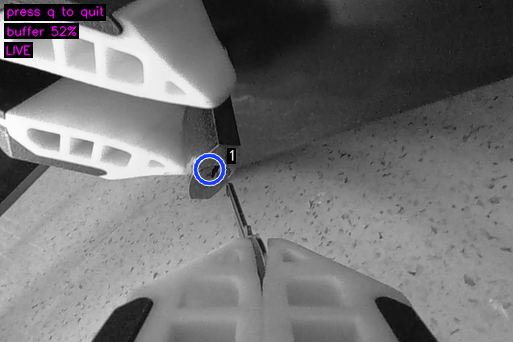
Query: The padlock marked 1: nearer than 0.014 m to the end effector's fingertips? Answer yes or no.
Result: No.
